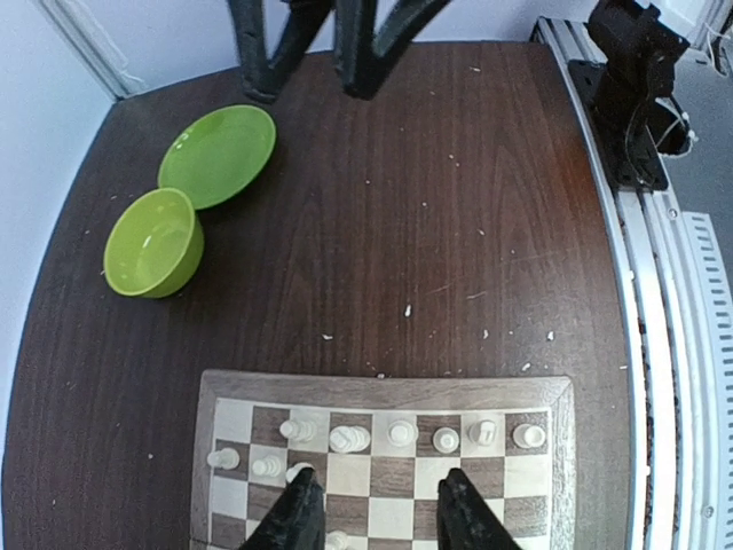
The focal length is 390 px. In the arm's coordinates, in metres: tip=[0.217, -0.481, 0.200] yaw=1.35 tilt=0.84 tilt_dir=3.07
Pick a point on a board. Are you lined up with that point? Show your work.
Board: at (380, 487)
Spot straight below the gripper: (419, 460)
Error right in the image: about -0.025 m
Error up in the image: about -0.019 m
Image right, in the arm's axes = (cos(yaw), sin(yaw)) = (cos(1.35), sin(1.35)) = (0.219, 0.976)
Image up, in the arm's axes = (-sin(yaw), cos(yaw)) = (-0.976, 0.219)
Move = error right * image right + error up * image up = -0.025 * (0.219, 0.976) + (-0.019) * (-0.976, 0.219) = (0.013, -0.029) m
Goal = tip + move = (0.217, -0.481) + (0.013, -0.029) = (0.230, -0.510) m
Length of the move = sqrt(0.013^2 + (-0.029)^2) = 0.032 m
Lined up (within 0.02 m)? 0.032 >= 0.02, so no
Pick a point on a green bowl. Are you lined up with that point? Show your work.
Green bowl: at (154, 251)
Spot straight below the gripper: (419, 460)
Error right in the image: about -0.266 m
Error up in the image: about 0.183 m
Image right, in the arm's axes = (cos(yaw), sin(yaw)) = (cos(1.35), sin(1.35)) = (0.219, 0.976)
Image up, in the arm's axes = (-sin(yaw), cos(yaw)) = (-0.976, 0.219)
Move = error right * image right + error up * image up = -0.266 * (0.219, 0.976) + 0.183 * (-0.976, 0.219) = (-0.237, -0.220) m
Goal = tip + move = (0.217, -0.481) + (-0.237, -0.220) = (-0.020, -0.701) m
Length of the move = sqrt((-0.237)^2 + (-0.220)^2) = 0.323 m
Lined up (within 0.02 m)? 0.323 >= 0.02, so no
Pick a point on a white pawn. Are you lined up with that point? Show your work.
White pawn: at (225, 458)
Spot straight below the gripper: (419, 460)
Error right in the image: about -0.136 m
Error up in the image: about -0.006 m
Image right, in the arm's axes = (cos(yaw), sin(yaw)) = (cos(1.35), sin(1.35)) = (0.219, 0.976)
Image up, in the arm's axes = (-sin(yaw), cos(yaw)) = (-0.976, 0.219)
Move = error right * image right + error up * image up = -0.136 * (0.219, 0.976) + (-0.006) * (-0.976, 0.219) = (-0.024, -0.134) m
Goal = tip + move = (0.217, -0.481) + (-0.024, -0.134) = (0.193, -0.615) m
Length of the move = sqrt((-0.024)^2 + (-0.134)^2) = 0.136 m
Lined up (within 0.02 m)? 0.136 >= 0.02, so no
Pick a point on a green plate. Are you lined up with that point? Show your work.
Green plate: at (220, 154)
Spot straight below the gripper: (419, 460)
Error right in the image: about -0.217 m
Error up in the image: about 0.310 m
Image right, in the arm's axes = (cos(yaw), sin(yaw)) = (cos(1.35), sin(1.35)) = (0.219, 0.976)
Image up, in the arm's axes = (-sin(yaw), cos(yaw)) = (-0.976, 0.219)
Move = error right * image right + error up * image up = -0.217 * (0.219, 0.976) + 0.310 * (-0.976, 0.219) = (-0.350, -0.144) m
Goal = tip + move = (0.217, -0.481) + (-0.350, -0.144) = (-0.133, -0.625) m
Length of the move = sqrt((-0.350)^2 + (-0.144)^2) = 0.378 m
Lined up (within 0.02 m)? 0.378 >= 0.02, so no
